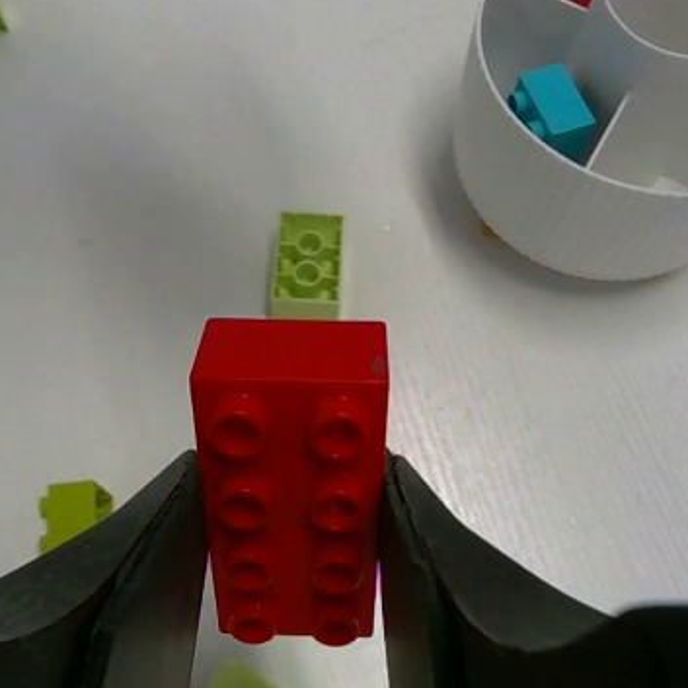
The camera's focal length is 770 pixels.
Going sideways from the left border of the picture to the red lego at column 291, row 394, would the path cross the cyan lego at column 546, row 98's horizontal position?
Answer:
no
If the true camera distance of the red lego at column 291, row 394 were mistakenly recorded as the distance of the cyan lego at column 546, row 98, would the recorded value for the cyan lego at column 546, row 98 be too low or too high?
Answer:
too low
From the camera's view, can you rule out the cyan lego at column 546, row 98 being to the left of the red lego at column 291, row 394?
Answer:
yes
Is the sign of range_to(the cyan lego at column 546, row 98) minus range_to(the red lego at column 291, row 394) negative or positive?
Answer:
positive
